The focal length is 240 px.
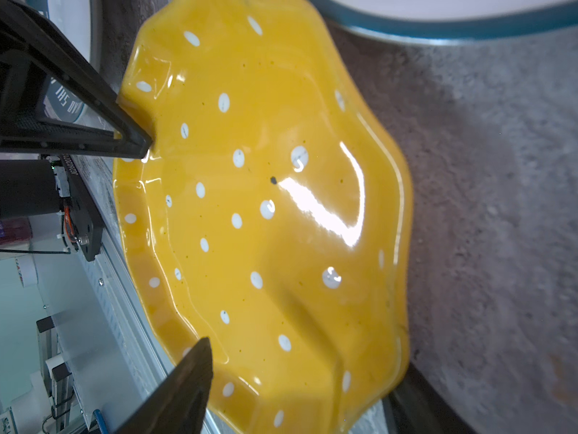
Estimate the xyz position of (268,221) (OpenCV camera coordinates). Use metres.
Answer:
(-0.010, 0.002, 0.116)

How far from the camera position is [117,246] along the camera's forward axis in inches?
10.35

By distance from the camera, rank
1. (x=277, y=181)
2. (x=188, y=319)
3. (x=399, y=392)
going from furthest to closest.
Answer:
(x=188, y=319) > (x=277, y=181) > (x=399, y=392)

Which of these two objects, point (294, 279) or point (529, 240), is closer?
point (529, 240)

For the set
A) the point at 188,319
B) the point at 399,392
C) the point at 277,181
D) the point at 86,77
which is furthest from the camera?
the point at 188,319

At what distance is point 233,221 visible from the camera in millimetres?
131

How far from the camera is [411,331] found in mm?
90

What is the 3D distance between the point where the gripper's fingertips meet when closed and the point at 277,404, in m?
0.059

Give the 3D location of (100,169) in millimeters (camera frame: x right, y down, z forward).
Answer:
(-193, -46, 252)

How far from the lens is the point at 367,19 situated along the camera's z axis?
65mm

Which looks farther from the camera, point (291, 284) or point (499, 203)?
point (291, 284)

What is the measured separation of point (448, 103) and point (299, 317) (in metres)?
0.097

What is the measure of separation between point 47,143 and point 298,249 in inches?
5.77

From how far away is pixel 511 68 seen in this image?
0.062m

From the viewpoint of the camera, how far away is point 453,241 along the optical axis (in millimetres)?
77

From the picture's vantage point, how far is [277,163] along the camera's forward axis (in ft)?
0.347

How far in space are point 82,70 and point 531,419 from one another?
0.757 ft

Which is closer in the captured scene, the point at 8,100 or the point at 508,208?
the point at 508,208

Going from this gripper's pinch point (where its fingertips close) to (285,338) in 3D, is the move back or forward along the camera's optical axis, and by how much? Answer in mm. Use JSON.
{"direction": "forward", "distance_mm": 28}

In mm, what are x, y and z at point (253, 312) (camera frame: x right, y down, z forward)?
(-19, 49, 135)

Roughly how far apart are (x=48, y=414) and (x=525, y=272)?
3.575 ft

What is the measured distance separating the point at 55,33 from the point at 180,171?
8.9cm

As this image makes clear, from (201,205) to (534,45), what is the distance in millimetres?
146

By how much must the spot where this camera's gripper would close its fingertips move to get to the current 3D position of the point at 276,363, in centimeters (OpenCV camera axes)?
(-0.7, 2.4, 3.5)

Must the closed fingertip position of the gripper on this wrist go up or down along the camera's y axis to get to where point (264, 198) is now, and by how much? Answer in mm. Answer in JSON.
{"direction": "up", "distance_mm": 57}

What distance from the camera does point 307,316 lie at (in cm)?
11.1

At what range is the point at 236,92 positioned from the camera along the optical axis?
0.366 feet
